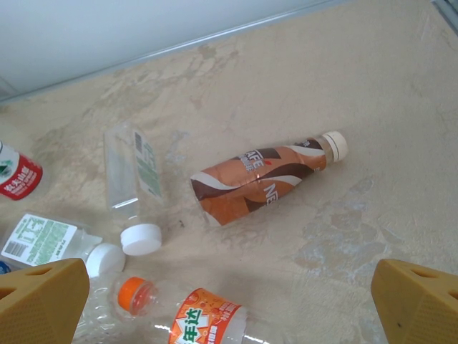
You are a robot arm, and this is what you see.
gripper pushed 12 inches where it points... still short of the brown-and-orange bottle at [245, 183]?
No
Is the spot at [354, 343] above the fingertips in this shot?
No.
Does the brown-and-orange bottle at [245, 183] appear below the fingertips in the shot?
No.
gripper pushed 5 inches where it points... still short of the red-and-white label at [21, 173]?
Yes
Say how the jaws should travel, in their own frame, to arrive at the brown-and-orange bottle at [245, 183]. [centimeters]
Move 1.5 centimeters right, 5.8 centimeters down and 16.3 centimeters forward.
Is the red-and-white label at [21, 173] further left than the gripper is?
Yes
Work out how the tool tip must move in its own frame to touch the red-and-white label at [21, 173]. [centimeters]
Measured from the fingertips in the tool frame, the red-and-white label at [21, 173] lies 28.2 centimeters left, 10.2 centimeters down and 26.4 centimeters forward.
